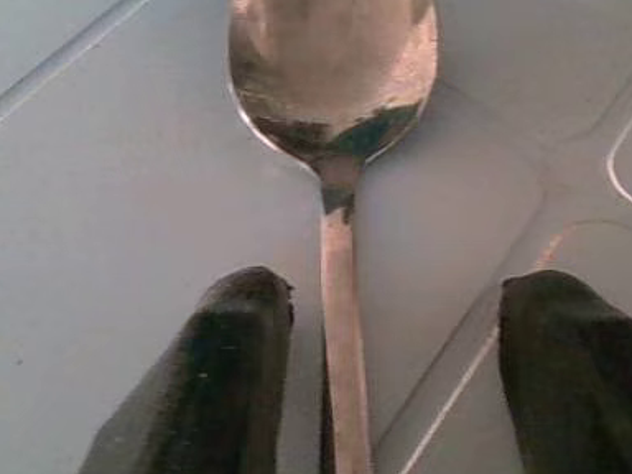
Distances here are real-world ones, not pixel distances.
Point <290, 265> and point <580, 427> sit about 0.053 meters from each other.
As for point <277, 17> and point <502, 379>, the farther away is point <277, 17>.
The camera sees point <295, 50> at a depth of 0.124 meters.
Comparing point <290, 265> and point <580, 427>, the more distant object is point <290, 265>.
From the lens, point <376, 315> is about 0.104 meters away.
